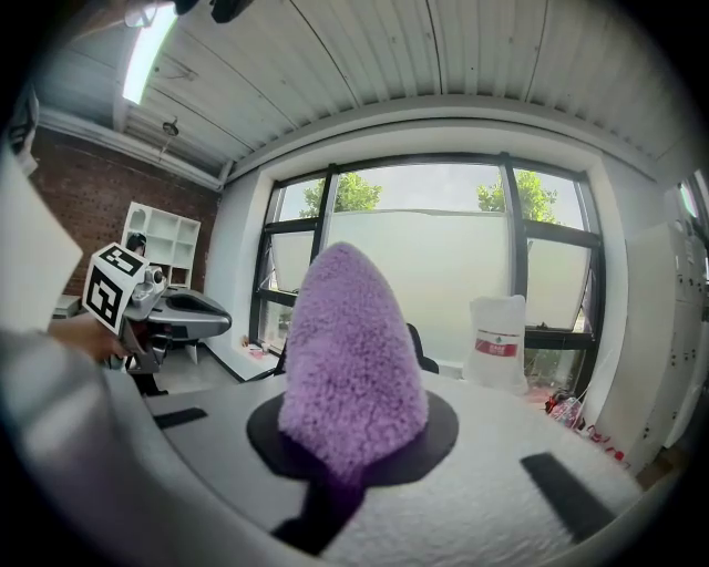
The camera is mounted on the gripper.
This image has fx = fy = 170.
(1) Measure the straight-line distance from the white jug at 497,343 to the point at 331,225. Round it. Tell me briefly.
Solution: Around 5 ft.
(2) Measure the straight-line distance from the point at 257,152 to the point at 263,264. Round it. Tell me briefly.
Solution: Around 5 ft.
(3) Measure the straight-line distance from the point at 250,291 to the point at 271,226. Round it. Tell me briefly.
Solution: Around 3 ft.
(4) Measure the straight-line distance from the point at 259,258 to the point at 270,235. Round it. Tell me briefly.
Solution: Around 1 ft.
(5) Work out how far the point at 270,235 is from the camera's viewpoint. Round it. Tell me briefly.
Solution: Somewhere near 7 ft.
(6) Depth check: which is nearer the camera, the point at 250,291 or the white jug at 497,343? Tell me briefly.
Solution: Pretty sure it's the white jug at 497,343.
(7) Distance of the point at 259,258 from the lens? Round it. Tell me briefly.
Solution: It's 7 ft away.
(8) Tell me whether the point at 271,226 is closer to the camera than the point at 331,225. Write 1 for yes and 0 for no.
Solution: 0
